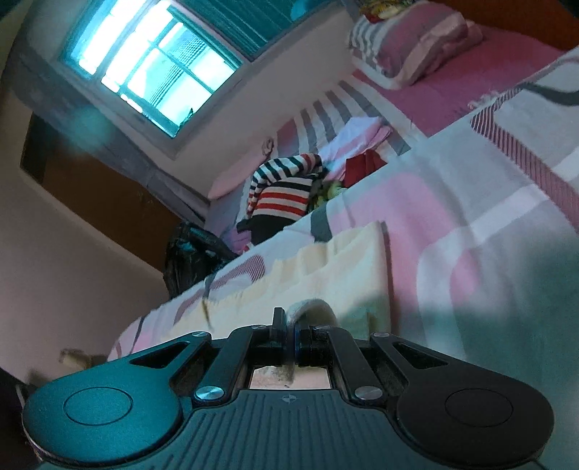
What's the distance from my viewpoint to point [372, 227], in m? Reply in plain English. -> Measured from the camera, point [372, 227] is 0.249 meters away.
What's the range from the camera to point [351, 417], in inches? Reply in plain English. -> In this image, the depth of point [351, 417] is roughly 1.9 inches.
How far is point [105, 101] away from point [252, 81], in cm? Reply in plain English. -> In the real scene, point [105, 101] and point [252, 81] are separated by 113.4 centimeters, point to point.
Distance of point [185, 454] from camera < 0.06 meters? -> Yes
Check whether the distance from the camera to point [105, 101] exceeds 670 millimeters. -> Yes
